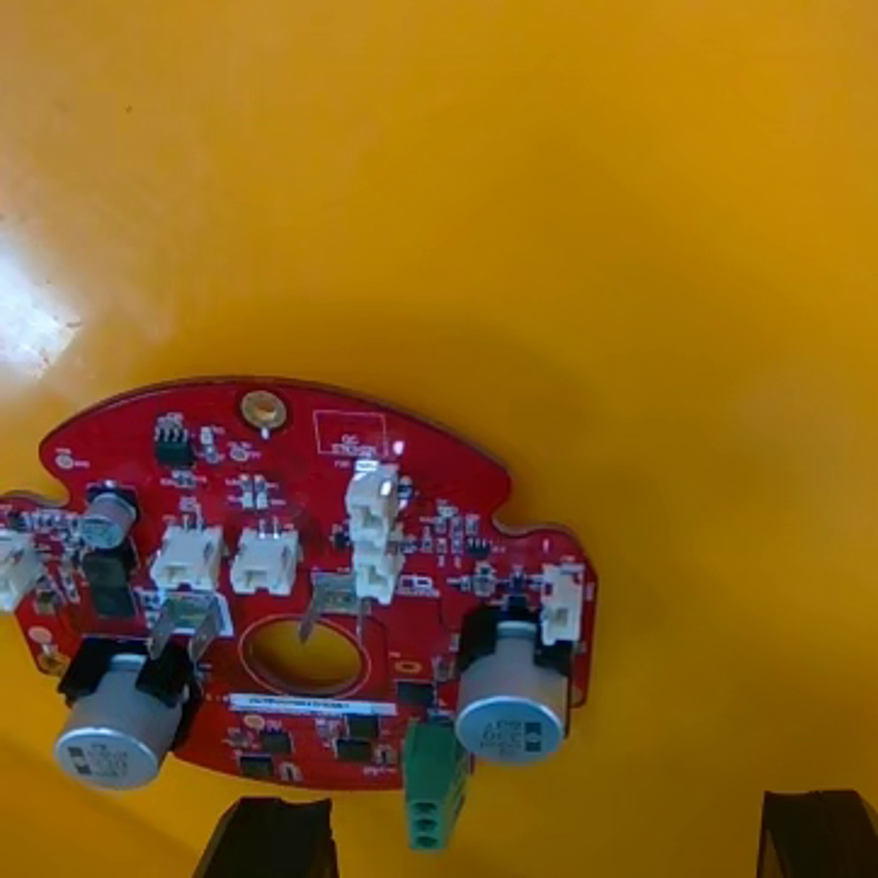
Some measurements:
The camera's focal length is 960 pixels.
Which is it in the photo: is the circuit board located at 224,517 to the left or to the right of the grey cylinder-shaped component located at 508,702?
left
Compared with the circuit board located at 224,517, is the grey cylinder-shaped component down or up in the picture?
down
